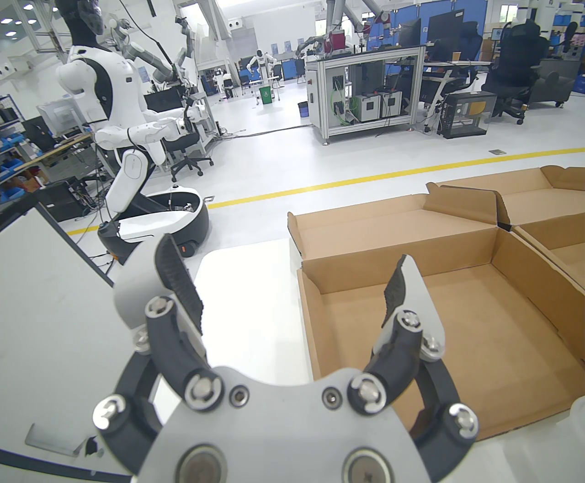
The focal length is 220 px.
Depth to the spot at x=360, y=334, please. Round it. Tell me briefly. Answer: The camera is 0.3 metres from the spot at x=360, y=334.
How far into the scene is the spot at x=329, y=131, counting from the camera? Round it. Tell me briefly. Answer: It's roughly 2.7 metres from the lens.
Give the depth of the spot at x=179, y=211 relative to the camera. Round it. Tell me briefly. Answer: I'd estimate 1.5 metres.
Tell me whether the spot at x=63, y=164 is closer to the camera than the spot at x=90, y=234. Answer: No
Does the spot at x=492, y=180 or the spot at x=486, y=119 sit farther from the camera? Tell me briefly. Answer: The spot at x=486, y=119 is further away.
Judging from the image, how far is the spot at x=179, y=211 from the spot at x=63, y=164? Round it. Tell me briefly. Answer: About 2.7 metres.
